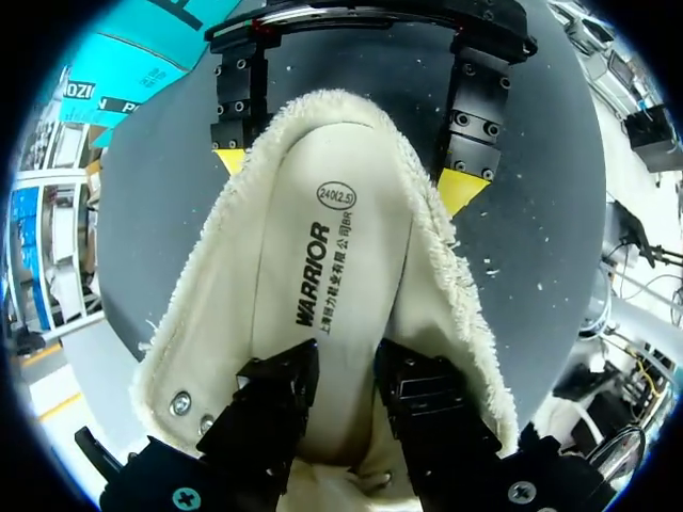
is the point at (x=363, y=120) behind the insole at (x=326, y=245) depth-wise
No
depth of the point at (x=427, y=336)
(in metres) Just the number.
0.083
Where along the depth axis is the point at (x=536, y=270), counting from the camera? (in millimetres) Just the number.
100
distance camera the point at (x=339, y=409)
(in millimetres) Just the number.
100
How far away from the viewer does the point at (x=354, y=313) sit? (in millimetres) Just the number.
101
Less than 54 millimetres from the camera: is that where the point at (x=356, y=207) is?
No
